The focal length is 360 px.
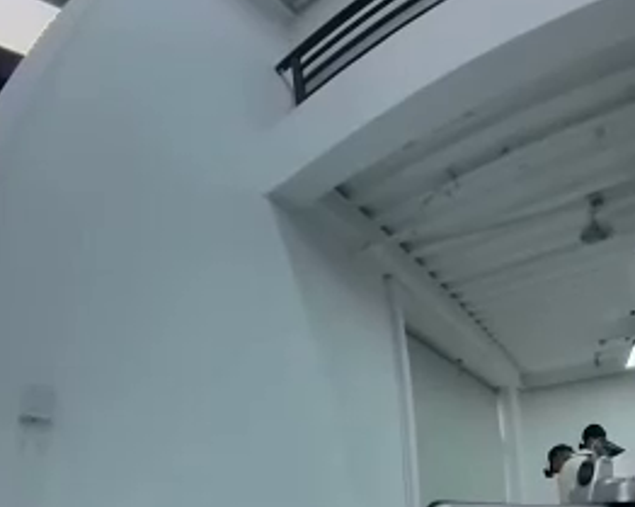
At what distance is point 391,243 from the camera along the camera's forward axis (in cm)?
267.8

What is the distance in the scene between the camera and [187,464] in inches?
35.45

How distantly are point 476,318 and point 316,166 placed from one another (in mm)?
2851

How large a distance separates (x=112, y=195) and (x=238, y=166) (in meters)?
0.757

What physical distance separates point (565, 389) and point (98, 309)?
20.565 feet

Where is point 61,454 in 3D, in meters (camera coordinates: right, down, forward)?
(-0.620, 0.452, 0.651)

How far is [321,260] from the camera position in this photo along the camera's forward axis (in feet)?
6.695

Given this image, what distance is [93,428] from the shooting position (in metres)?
0.748

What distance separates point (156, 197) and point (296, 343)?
0.826 m

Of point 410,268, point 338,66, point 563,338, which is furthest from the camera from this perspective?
point 563,338

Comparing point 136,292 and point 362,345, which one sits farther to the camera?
point 362,345

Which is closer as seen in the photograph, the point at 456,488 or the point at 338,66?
the point at 338,66

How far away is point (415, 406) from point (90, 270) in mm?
2571

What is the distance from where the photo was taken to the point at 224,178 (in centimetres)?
169.3

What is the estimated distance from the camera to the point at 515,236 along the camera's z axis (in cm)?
275.4

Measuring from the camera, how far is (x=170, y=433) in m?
0.913

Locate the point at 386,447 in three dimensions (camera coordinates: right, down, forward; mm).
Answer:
(414, 1022, 1809)

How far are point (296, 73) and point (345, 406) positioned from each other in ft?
7.241

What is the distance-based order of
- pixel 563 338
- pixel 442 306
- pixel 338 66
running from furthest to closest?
pixel 563 338
pixel 442 306
pixel 338 66

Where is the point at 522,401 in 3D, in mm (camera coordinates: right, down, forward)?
(3314, 2082, 5229)

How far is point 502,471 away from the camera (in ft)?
14.111

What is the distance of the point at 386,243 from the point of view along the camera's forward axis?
2.596 m

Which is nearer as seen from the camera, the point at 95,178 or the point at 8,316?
the point at 8,316
